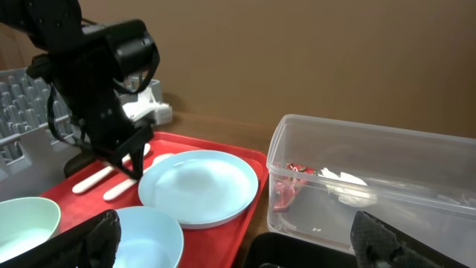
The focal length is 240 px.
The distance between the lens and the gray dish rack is 0.354 m.
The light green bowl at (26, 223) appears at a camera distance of 0.295 m.
